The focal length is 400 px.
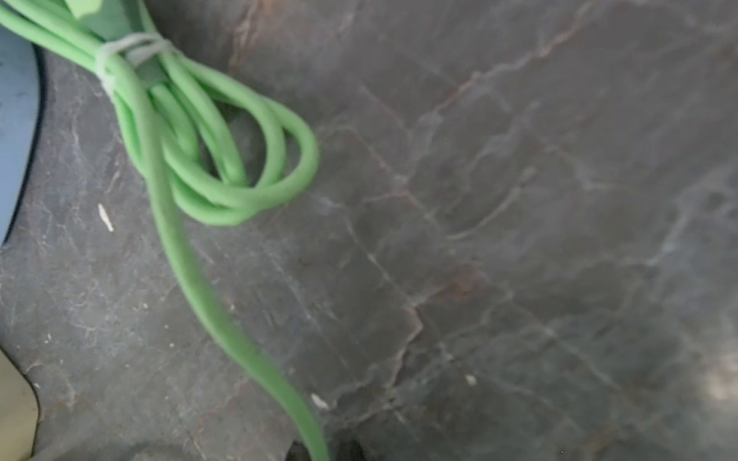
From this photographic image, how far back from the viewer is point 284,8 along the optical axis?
0.08 metres

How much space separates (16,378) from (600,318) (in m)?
0.20

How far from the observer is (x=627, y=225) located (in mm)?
69

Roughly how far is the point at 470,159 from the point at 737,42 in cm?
3.6

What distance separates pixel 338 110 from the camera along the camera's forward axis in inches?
3.23

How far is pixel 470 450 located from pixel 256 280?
0.06 m

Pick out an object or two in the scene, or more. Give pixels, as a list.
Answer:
- green lead [196, 275]

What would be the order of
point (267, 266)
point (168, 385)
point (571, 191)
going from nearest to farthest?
1. point (571, 191)
2. point (267, 266)
3. point (168, 385)

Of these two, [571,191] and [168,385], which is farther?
[168,385]

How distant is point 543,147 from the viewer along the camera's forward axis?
0.07 meters

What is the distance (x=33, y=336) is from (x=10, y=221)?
0.142 feet

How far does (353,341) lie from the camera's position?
91mm

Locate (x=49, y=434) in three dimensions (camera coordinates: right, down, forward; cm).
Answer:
(-13.4, 8.0, 15.3)

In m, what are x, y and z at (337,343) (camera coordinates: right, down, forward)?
(-0.008, 0.024, 0.093)

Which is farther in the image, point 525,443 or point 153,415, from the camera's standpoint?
point 153,415

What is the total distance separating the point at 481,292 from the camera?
79 millimetres

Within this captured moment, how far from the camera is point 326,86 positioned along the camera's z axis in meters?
0.08

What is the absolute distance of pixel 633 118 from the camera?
0.07 metres
